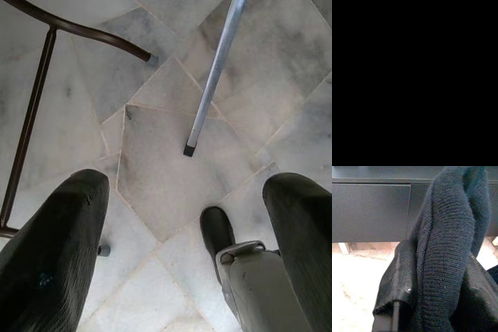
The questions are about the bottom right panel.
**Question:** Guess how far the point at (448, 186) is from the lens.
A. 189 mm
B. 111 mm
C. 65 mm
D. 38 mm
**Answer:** C.

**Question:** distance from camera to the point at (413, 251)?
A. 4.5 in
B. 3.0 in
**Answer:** B.

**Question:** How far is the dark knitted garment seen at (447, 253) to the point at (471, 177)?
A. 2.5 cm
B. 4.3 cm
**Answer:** B.

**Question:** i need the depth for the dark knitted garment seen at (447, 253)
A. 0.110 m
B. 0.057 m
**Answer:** B.

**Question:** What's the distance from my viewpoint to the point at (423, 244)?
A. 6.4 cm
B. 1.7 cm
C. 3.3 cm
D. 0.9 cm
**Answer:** A.

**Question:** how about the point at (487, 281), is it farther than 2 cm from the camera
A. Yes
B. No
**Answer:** A.

